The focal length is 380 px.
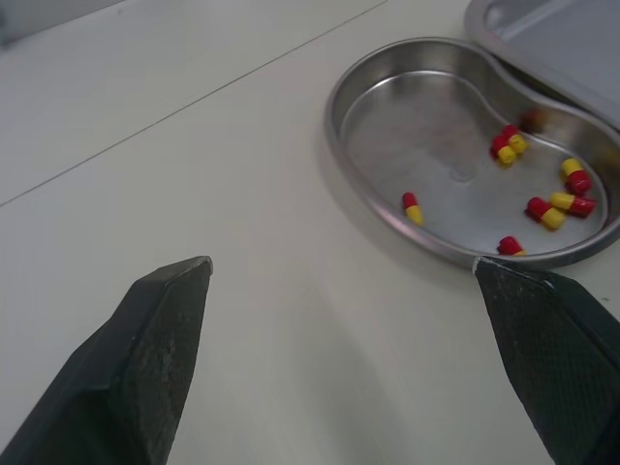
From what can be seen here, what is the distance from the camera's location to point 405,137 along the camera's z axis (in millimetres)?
241

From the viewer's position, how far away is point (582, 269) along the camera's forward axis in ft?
0.588

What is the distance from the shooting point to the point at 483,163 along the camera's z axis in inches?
8.58

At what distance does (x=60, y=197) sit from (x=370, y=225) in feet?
0.769

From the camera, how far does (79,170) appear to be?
0.962 feet

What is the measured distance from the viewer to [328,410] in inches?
6.53

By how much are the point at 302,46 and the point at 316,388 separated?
10.80 inches

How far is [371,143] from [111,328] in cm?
20.8

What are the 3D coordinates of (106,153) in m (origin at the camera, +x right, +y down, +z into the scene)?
(-0.166, -0.063, 0.298)

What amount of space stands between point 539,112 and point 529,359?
0.178m

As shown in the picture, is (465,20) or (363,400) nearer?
(363,400)

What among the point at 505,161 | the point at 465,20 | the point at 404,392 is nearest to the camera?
the point at 404,392

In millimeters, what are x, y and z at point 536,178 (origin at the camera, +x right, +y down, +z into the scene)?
(118, -29, 201)

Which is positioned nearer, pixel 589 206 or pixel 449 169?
pixel 589 206

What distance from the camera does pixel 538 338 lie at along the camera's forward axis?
0.248 feet

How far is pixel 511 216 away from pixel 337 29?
0.744 feet

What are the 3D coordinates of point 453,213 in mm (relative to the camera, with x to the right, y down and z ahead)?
(76, -11, 207)

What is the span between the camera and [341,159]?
0.713ft

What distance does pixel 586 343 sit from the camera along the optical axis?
6.3 cm

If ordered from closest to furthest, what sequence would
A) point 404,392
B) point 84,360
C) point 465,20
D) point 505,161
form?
1. point 84,360
2. point 404,392
3. point 505,161
4. point 465,20

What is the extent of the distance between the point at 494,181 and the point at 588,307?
6.21 inches

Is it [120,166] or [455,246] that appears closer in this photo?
[455,246]

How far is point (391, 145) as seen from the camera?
0.240m
